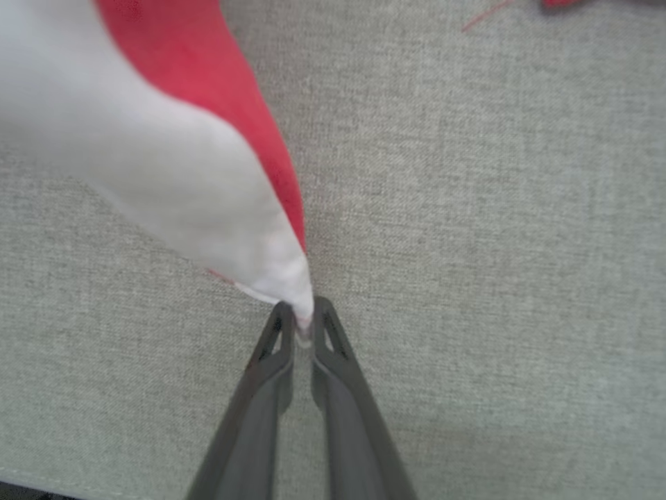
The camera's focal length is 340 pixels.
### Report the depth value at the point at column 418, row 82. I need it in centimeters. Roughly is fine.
I'd estimate 11 centimeters.

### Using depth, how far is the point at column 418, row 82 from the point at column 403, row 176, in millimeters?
It comes to 30 millimeters.

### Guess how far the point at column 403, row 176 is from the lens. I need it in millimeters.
Approximately 107 millimeters.

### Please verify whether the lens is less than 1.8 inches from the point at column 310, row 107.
Nope

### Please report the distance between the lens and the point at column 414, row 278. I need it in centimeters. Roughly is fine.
Maybe 11 centimeters.

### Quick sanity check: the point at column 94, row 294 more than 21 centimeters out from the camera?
Nope

